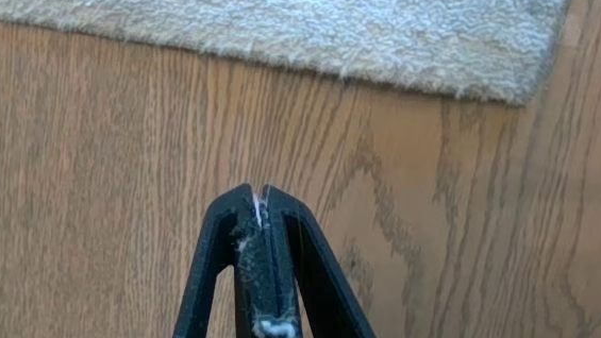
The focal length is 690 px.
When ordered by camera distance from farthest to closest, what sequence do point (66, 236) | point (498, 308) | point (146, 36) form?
point (498, 308) > point (66, 236) > point (146, 36)

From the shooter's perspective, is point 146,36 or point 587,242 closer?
point 146,36

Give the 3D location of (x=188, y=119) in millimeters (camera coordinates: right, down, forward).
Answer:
(-72, -31, 439)

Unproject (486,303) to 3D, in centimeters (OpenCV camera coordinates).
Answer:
(12.9, 9.6, 50.1)

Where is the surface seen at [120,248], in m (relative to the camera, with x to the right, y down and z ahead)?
(-0.124, 0.054, 0.461)

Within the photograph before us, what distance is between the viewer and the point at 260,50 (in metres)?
0.412

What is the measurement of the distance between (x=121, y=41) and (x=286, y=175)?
0.439ft

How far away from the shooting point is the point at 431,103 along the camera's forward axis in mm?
454

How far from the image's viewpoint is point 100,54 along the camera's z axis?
421 millimetres

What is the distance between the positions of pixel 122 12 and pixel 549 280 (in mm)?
336

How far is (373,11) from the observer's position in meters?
0.408

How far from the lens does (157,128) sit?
439mm

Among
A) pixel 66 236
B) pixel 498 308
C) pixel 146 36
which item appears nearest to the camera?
pixel 146 36

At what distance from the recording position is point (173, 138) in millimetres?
442

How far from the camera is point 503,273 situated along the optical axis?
495mm

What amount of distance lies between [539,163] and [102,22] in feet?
0.948

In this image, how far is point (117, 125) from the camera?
1.428 feet

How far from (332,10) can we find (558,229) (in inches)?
8.55

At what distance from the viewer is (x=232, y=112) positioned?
44.2 cm

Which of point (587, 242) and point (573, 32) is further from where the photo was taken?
point (587, 242)

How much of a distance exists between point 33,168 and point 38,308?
10.7 centimetres

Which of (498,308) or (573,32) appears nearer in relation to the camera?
(573,32)

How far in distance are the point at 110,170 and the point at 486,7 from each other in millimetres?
245
